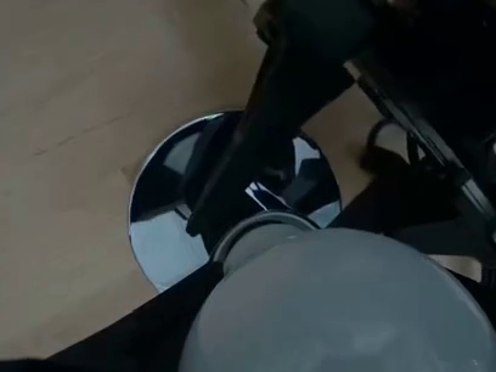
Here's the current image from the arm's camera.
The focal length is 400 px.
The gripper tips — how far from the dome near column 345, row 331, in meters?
About 0.051 m
